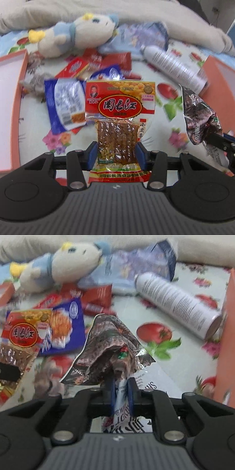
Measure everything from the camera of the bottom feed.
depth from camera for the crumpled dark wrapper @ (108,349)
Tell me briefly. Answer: Maybe 0.158 metres.
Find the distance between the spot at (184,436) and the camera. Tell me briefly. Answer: Depth: 0.057 metres.
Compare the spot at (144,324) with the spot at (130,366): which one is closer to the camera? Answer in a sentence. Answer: Pretty sure it's the spot at (130,366).
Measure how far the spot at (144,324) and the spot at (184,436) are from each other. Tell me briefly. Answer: Looks like 0.325 metres.
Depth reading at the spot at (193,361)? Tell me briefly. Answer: Approximately 0.298 metres.
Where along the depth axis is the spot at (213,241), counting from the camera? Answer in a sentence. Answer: The camera is 0.516 metres from the spot at (213,241).
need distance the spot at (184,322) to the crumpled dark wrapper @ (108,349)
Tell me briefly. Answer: 0.227 metres or so.
